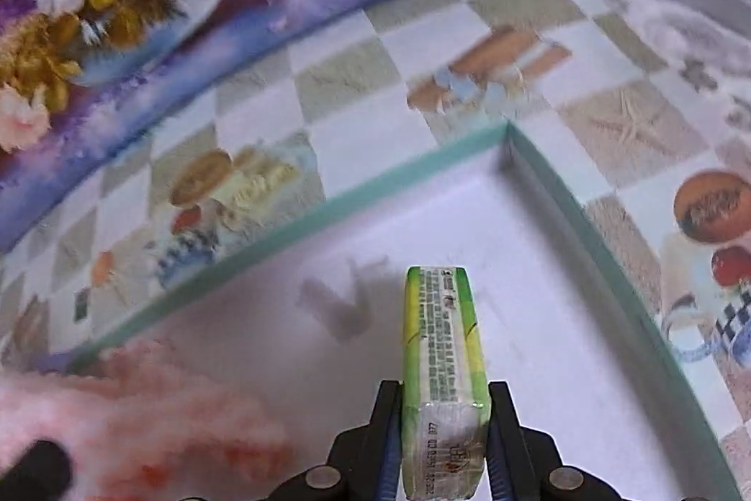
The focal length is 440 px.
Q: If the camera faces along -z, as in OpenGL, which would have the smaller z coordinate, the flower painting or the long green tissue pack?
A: the flower painting
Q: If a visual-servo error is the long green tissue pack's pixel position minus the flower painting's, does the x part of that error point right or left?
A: right
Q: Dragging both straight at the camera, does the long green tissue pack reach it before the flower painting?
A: yes
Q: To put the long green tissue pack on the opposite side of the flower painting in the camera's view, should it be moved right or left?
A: left
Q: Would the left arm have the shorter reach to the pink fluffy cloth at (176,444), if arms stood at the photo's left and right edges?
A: yes
